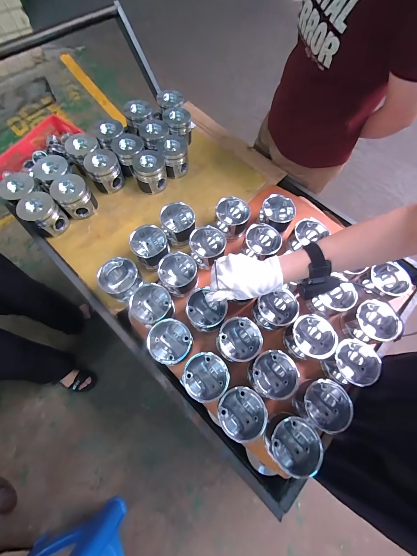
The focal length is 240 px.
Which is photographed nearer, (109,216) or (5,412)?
(109,216)

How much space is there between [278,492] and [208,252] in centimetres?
55.5

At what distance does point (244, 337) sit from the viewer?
548 millimetres

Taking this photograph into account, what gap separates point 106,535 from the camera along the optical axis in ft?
2.770

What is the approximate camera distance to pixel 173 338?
1.821ft

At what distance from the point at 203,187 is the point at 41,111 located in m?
1.721

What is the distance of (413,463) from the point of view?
0.362 meters

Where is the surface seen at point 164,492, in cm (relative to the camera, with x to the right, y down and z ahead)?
(-18.7, 90.4, 99.6)

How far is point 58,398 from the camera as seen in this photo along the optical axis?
1.071 metres

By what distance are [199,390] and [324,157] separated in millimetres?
733

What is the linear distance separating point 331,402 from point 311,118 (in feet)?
2.281

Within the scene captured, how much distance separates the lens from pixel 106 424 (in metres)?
1.067

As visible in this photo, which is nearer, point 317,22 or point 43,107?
point 317,22

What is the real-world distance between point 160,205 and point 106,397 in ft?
3.018

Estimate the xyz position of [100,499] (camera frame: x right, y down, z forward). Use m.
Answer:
(-0.445, 0.915, 0.978)

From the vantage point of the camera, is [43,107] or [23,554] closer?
[23,554]

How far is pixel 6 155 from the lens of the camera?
1459mm

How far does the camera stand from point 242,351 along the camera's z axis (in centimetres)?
55.1

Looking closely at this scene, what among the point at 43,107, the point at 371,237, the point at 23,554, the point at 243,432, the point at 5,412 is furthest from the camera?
the point at 43,107

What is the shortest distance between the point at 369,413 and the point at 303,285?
29.4 cm

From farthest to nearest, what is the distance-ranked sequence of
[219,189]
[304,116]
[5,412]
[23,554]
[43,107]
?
1. [43,107]
2. [5,412]
3. [23,554]
4. [219,189]
5. [304,116]

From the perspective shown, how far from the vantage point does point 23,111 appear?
1670 mm

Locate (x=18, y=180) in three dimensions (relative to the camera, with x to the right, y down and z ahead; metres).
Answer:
(-0.519, -0.266, 0.645)
